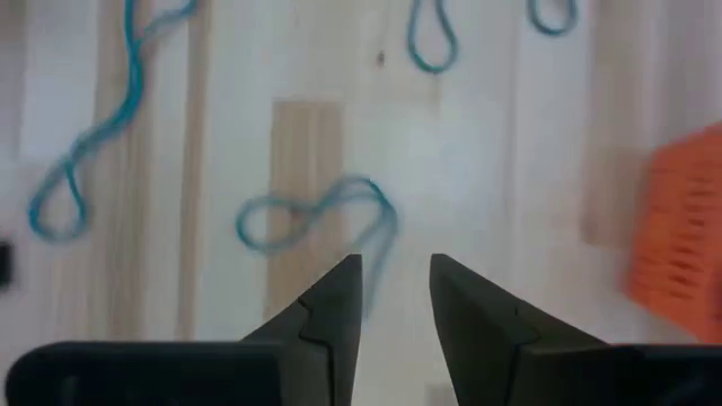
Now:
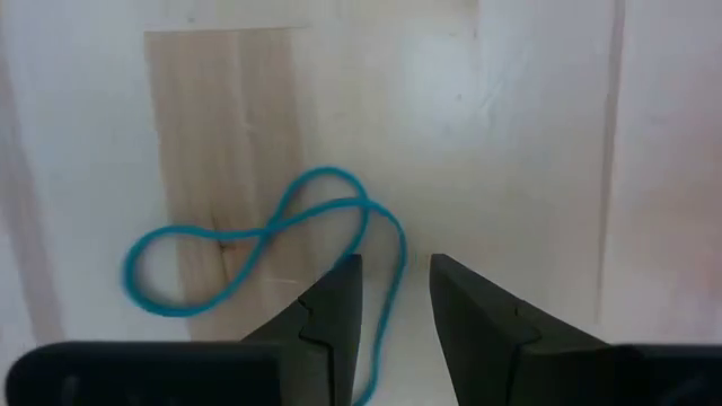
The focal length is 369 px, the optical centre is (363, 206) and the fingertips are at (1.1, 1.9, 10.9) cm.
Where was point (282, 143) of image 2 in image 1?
[334, 159]
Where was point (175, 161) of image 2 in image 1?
[276, 163]
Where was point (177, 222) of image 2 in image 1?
[270, 197]
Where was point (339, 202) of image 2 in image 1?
[362, 194]
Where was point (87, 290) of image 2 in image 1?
[214, 231]
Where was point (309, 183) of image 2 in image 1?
[348, 184]
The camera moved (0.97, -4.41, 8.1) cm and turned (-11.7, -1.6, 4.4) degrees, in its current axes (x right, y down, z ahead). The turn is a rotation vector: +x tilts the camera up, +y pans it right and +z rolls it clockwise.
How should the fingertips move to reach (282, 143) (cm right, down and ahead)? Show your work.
In image 1: (334, 159)
Lens distortion: small
With the camera's turn undone = (334, 159) rotated by (11.7, 1.6, -4.4) degrees = (337, 82)
Disparity in y = 82 - 143 = -61 px
Pixels from centre = 82 - 206 = -124 px
Depth = (focal length * move down - pixels from centre * move ahead) / disparity = (369 * (-4.41) - (-124) * 8.1) / (-61) = (-1627.29 - (-1004.4)) / (-61) = -622.89 / (-61) = 10.2 cm
Right of the camera = (x - centre x) * depth / focal length = (282 - 363) * 10.2 / 369 = -2.2 cm
Down from the camera = (y - centre y) * depth / focal length = (143 - 206) * 10.2 / 369 = -1.7 cm
From the fingertips = (right, down, depth) - fingertips = (-2.2, -1.7, 10.2) - (1.1, 1.9, 10.9) = (-3.3, -3.6, -0.7) cm
Between the fingers? no
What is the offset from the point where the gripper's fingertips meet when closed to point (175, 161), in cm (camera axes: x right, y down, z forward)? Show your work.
In image 1: (276, 163)
Lens distortion: small
With the camera's turn undone = (276, 163) rotated by (11.7, 1.6, -4.4) degrees = (277, 91)
Disparity in x = 277 - 175 = 102 px
Pixels from centre = 277 - 363 = -86 px
Depth = (focal length * move right - pixels from centre * move ahead) / disparity = (369 * 0.97 - (-86) * 8.1) / 102 = (357.93 - (-696.6)) / 102 = 1054.53 / 102 = 10.3 cm
Right of the camera = (x - centre x) * depth / focal length = (175 - 363) * 10.3 / 369 = -5.2 cm
Down from the camera = (y - centre y) * depth / focal length = (161 - 206) * 10.3 / 369 = -1.3 cm
From the fingertips = (right, down, depth) - fingertips = (-5.2, -1.3, 10.3) - (1.1, 1.9, 10.9) = (-6.3, -3.2, -0.6) cm
Between the fingers? no
